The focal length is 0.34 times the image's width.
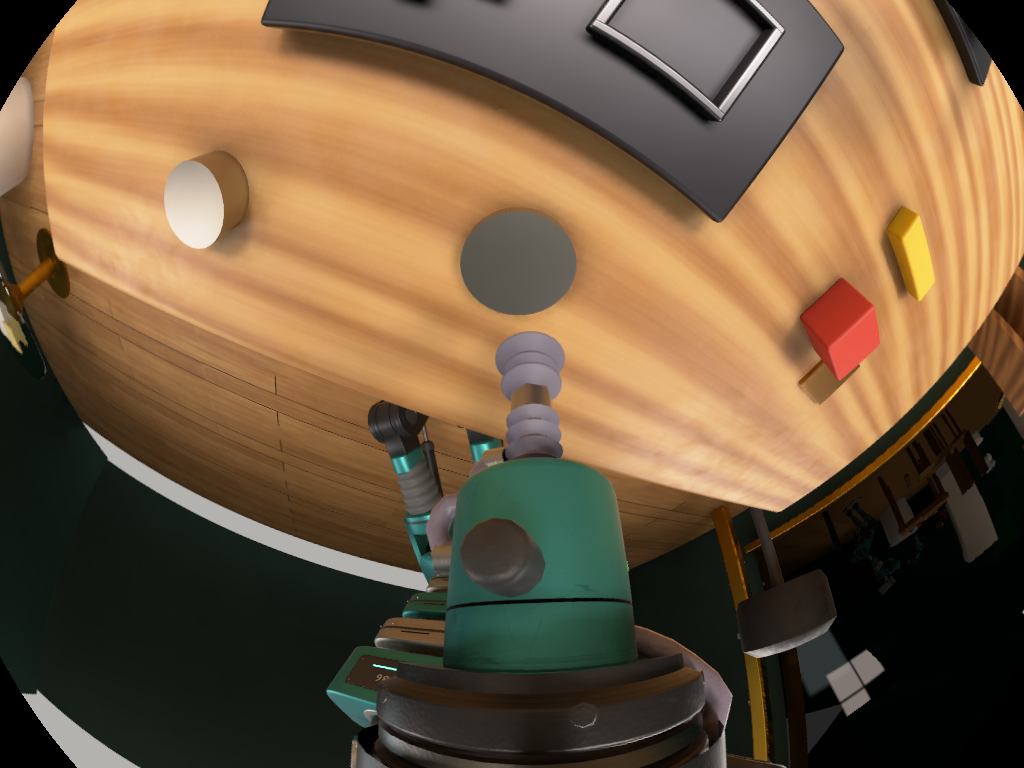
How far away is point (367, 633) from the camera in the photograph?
3134 millimetres

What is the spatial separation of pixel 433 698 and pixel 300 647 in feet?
14.934

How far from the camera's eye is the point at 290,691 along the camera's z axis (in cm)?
218.4

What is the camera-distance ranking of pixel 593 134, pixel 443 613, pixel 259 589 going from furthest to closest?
pixel 259 589, pixel 443 613, pixel 593 134

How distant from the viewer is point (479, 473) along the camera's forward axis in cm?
7.4

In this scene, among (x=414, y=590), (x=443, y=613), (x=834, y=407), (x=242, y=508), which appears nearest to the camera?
(x=834, y=407)

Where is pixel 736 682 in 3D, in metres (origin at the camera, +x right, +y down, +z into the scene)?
(1.647, 2.190, 1.506)

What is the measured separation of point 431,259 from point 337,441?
64.27 inches

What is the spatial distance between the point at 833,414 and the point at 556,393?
376mm

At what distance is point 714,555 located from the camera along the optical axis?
2.297m

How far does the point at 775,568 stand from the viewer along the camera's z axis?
1.159 metres

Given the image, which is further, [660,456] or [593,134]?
[660,456]

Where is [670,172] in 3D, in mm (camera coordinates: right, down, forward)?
(69, -92, 122)

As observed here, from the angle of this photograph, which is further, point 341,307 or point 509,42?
point 341,307

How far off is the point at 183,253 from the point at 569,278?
264 mm

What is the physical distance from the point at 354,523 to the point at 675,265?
8.867ft

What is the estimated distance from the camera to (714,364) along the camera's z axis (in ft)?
0.742

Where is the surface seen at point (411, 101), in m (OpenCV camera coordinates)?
(-0.046, -0.128, 0.118)

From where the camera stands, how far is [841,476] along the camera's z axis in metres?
1.551

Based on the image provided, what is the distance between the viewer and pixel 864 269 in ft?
0.511

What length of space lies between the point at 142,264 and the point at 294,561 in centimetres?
448.6

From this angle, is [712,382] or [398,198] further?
[712,382]

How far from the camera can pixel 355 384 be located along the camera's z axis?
0.797 ft
